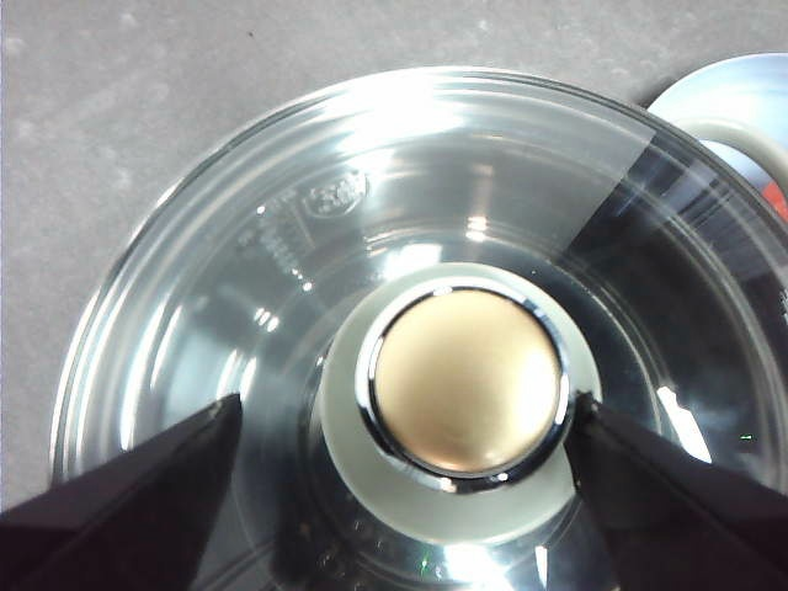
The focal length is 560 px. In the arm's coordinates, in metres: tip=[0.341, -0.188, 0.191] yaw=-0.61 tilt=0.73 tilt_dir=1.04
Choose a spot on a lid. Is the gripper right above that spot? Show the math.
Lid: at (622, 264)
Going straight down, the gripper lands at: (403, 409)
Error right in the picture: about 0.082 m
Error up in the picture: about 0.069 m
Picture right, in the arm's axes = (cos(yaw), sin(yaw)) = (cos(-0.61), sin(-0.61)) = (0.820, -0.573)
Picture up, in the arm's axes = (-sin(yaw), cos(yaw)) = (0.573, 0.820)
Move = error right * picture right + error up * picture up = 0.082 * (0.820, -0.573) + 0.069 * (0.573, 0.820) = (0.107, 0.010) m
Target = tip + move = (0.341, -0.188) + (0.107, 0.010) = (0.448, -0.178) m
Length of the move = sqrt(0.107^2 + 0.010^2) = 0.107 m
Lined up (within 0.02 m)? 0.107 >= 0.02, so no
